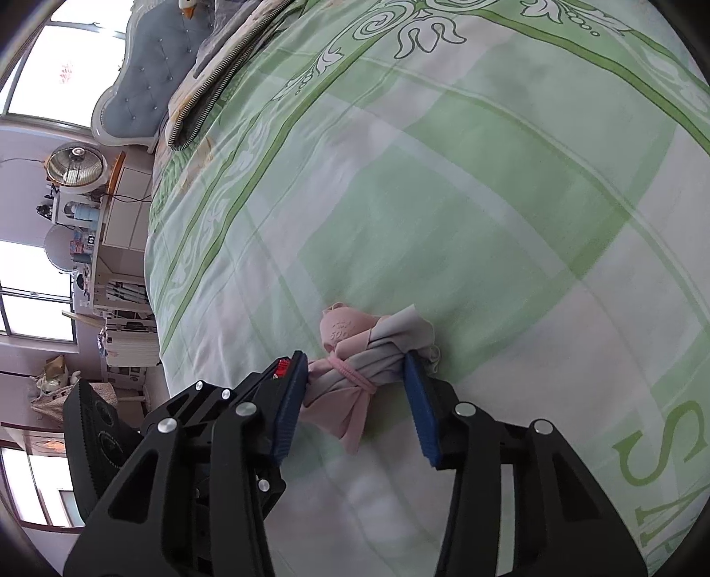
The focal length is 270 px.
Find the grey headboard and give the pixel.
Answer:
(133,93)

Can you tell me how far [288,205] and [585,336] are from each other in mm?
200

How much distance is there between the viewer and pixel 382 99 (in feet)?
0.51

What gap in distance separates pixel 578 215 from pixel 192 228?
0.38 meters

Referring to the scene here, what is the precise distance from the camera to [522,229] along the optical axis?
0.329 ft

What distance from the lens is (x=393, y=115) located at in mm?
147

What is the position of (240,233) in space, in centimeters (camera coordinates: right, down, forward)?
(-10.7, -5.0, 23.1)

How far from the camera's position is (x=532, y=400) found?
0.09 m

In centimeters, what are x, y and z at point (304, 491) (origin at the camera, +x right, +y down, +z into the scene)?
(-3.7, 14.3, 15.0)

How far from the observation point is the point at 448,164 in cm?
12.4

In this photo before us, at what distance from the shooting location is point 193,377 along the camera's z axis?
259 millimetres

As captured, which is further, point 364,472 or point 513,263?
point 364,472

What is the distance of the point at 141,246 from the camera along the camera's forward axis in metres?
1.41

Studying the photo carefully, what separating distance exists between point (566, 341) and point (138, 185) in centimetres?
182.5

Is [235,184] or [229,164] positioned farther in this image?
[229,164]

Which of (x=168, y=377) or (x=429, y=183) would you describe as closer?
(x=429, y=183)

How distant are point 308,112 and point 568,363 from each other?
0.825 feet

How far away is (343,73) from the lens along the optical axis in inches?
7.17

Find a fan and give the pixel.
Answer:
(75, 164)
